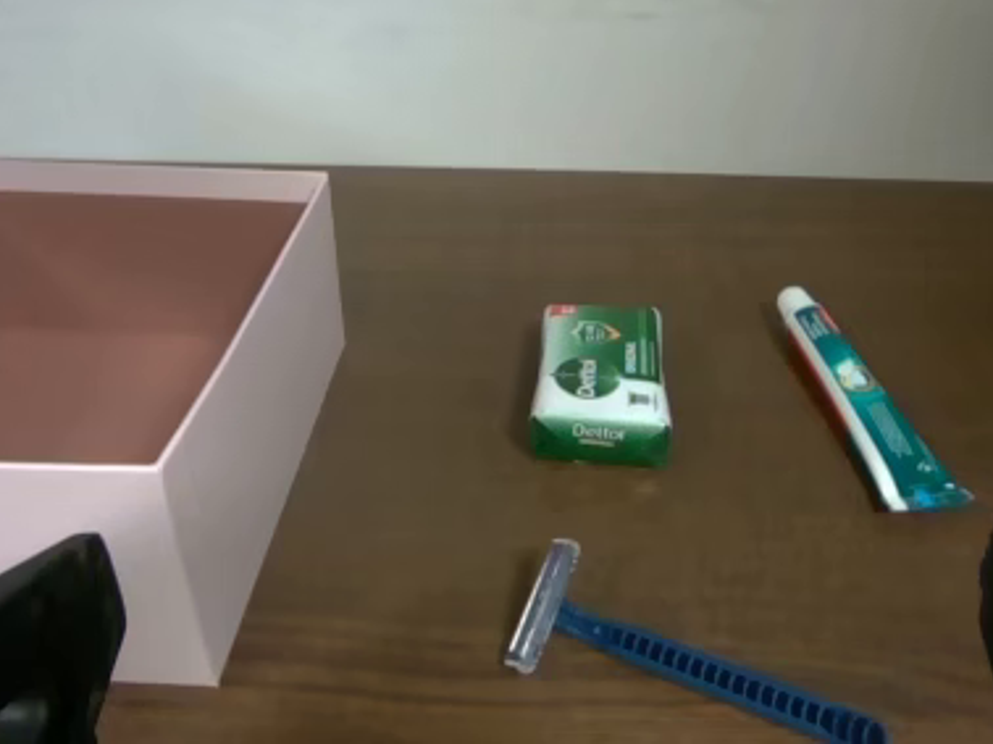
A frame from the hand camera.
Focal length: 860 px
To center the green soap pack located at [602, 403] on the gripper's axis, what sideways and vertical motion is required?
Right 2.9 cm, down 12.4 cm.
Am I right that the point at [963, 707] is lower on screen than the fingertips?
Yes.
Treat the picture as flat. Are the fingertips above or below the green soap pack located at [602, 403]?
Below.
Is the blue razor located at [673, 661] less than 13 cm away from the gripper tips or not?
No.
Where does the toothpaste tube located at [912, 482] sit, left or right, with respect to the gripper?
Right.
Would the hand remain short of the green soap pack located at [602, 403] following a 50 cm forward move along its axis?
No.
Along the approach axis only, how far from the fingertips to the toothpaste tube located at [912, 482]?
Around 20.0 cm.
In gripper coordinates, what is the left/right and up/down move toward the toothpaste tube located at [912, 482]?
Right 15.1 cm, down 14.6 cm.
